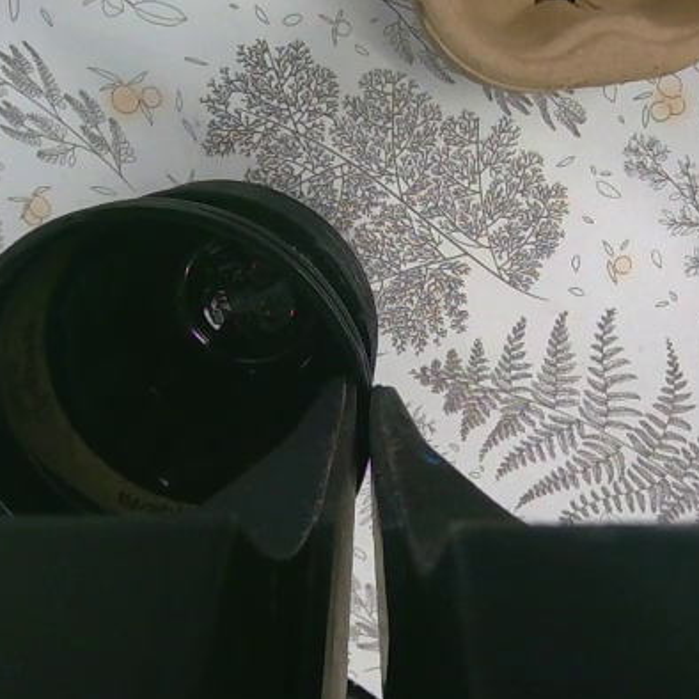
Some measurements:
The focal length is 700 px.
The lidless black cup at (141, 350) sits 92 millimeters from the gripper's fingertips.
